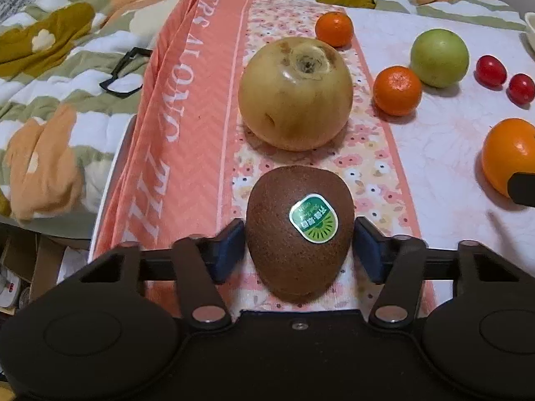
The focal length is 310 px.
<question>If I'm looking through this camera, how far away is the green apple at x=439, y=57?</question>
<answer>22.2 centimetres</answer>
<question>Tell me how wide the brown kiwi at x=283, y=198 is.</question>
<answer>4.7 centimetres</answer>
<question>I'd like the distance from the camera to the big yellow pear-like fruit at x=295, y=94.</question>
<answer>16.2 centimetres</answer>
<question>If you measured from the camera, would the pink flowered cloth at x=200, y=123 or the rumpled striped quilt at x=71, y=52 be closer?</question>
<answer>the pink flowered cloth</answer>
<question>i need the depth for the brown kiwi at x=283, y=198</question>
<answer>13.0 centimetres</answer>
